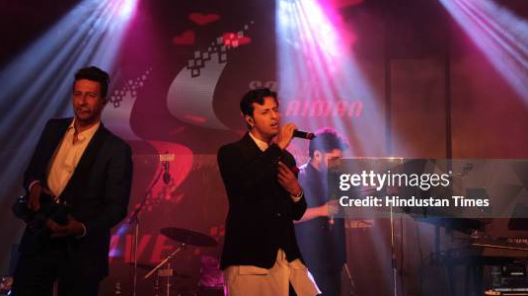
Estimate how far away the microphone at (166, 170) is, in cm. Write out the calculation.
Edges: (167, 152), (167, 184)
Physical size parallel to the image plane ≈ 37.4 cm
Apparent size = 184 - 152 = 32 px
Focal length ≈ 630 px
Distance from the camera = focal length * physical size / apparent size = 630 * 37.4 / 32 = 736.3 cm
